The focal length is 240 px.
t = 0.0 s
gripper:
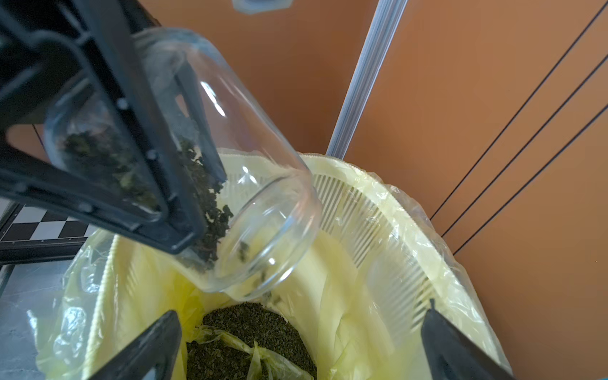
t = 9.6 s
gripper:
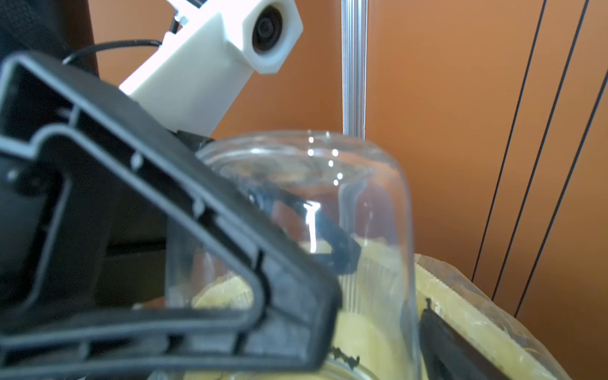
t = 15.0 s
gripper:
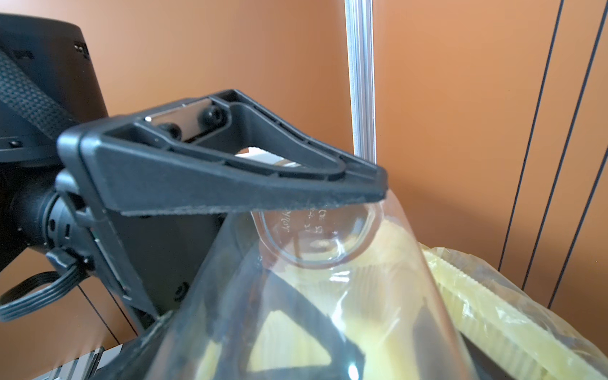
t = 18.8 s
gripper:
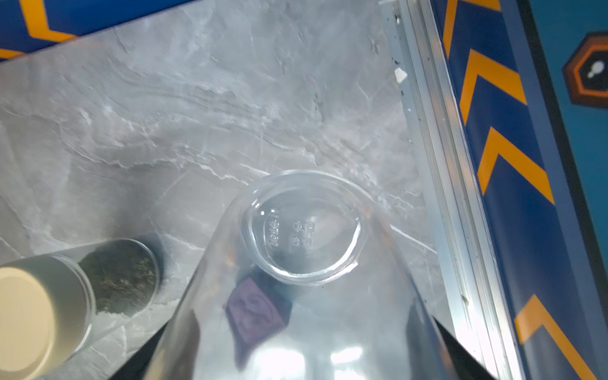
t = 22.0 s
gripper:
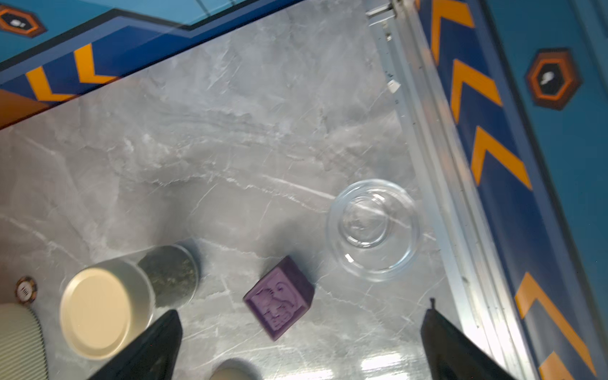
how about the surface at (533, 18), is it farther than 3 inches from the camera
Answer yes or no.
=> Yes
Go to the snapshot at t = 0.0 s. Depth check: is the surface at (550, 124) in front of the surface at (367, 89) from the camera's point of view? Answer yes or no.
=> Yes
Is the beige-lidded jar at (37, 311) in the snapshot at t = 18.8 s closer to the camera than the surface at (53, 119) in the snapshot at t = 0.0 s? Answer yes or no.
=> No
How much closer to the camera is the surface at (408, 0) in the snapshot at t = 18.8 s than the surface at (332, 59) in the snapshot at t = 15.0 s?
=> 10.9 inches
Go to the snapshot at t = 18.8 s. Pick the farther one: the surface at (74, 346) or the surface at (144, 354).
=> The surface at (74, 346)
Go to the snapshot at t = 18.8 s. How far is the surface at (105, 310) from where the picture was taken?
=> 8.2 inches
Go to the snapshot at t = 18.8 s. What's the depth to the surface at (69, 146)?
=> 11.9 inches
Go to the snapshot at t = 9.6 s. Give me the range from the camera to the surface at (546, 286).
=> 14.6 inches
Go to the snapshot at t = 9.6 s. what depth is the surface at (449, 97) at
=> 16.7 inches
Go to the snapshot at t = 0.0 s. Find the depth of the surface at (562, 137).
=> 12.9 inches
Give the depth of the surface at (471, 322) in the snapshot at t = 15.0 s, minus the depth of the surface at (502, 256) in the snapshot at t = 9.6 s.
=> -9.1 inches
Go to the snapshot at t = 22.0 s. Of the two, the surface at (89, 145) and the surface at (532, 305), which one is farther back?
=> The surface at (89, 145)
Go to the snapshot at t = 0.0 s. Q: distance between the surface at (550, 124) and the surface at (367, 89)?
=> 15.8 inches
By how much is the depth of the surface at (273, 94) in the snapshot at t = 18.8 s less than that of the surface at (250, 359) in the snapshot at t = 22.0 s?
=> 1.8 inches
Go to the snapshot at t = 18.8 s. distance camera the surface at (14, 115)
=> 12.3 inches
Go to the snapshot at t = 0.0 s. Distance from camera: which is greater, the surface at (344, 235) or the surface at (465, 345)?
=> The surface at (344, 235)
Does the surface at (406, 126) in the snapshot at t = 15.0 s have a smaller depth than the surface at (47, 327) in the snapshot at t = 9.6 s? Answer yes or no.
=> No
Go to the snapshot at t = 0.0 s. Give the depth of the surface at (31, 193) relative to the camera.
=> 2.7 inches
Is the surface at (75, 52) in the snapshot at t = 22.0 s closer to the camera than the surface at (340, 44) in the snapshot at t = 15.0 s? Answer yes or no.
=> Yes
